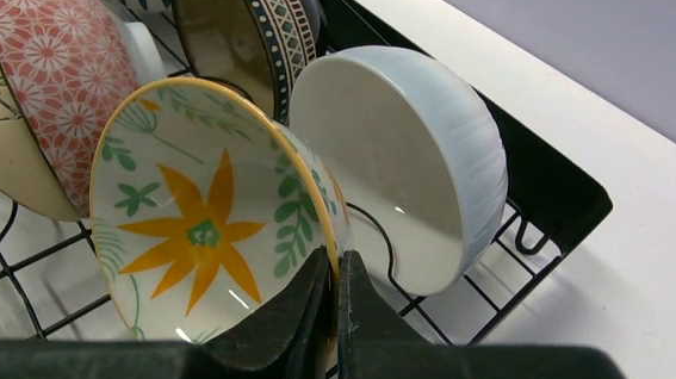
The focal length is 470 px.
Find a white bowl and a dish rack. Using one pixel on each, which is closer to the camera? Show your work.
White bowl: pixel (427, 145), depth ≈ 17.3 cm
Dish rack: pixel (556, 204), depth ≈ 26.5 cm
Depths: 17.3 < 26.5
Answer: white bowl
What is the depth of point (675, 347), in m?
0.274
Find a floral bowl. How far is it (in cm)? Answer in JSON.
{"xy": [212, 204], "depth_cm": 20.5}
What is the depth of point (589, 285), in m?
0.291
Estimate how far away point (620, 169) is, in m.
0.368
